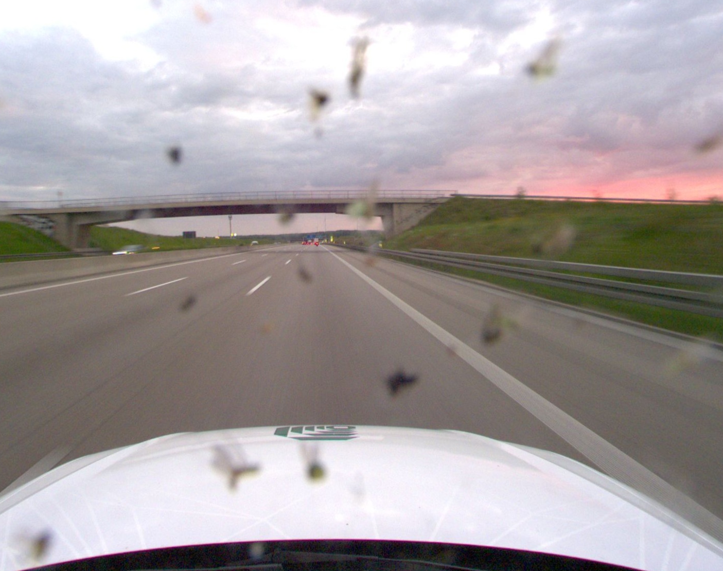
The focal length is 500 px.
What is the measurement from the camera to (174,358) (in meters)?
6.37

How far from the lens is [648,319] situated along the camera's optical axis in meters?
8.96

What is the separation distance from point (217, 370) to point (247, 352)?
97cm

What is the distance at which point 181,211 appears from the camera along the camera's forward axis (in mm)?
65113

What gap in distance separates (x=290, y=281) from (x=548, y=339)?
11797 millimetres

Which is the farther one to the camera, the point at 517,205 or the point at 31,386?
the point at 517,205

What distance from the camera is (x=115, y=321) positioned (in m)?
9.21

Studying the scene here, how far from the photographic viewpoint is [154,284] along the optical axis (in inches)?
666

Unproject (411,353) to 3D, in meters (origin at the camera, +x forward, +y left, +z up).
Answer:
(6.82, -0.62, -0.86)

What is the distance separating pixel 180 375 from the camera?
5591 millimetres

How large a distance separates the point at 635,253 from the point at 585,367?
11500 mm

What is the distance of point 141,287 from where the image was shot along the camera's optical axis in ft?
53.0

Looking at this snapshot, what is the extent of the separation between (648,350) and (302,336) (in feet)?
15.5

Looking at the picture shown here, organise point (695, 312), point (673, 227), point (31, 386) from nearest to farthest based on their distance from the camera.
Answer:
point (31, 386), point (695, 312), point (673, 227)

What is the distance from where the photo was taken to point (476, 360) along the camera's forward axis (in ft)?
21.3

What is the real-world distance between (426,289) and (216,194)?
54.9 meters

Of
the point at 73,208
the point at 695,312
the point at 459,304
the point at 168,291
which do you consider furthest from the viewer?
the point at 73,208

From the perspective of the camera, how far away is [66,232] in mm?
62784

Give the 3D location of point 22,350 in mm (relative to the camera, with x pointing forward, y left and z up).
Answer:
(6772, 4869, -917)

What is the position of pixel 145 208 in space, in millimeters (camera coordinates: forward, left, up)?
(63166, 29072, 10106)

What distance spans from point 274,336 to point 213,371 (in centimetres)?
215

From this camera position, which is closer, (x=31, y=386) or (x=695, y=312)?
(x=31, y=386)

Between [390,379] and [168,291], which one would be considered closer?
[390,379]
